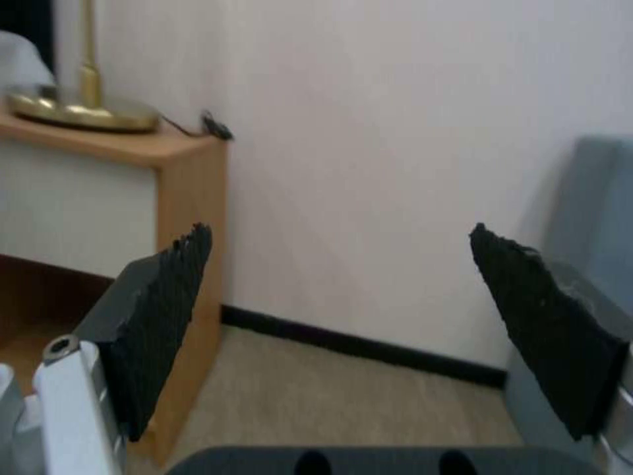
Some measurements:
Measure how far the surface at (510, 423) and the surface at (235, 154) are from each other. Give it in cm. ~89.6cm
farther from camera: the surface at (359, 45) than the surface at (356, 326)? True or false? False
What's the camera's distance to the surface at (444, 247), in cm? It's about 86.8cm away.
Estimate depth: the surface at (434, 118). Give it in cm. 80.7cm.
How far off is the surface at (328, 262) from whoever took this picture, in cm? It's 89.9cm away.
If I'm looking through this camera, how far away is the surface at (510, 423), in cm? It's roughly 83.2cm from the lens.
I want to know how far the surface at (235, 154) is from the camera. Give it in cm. About 85.9cm.
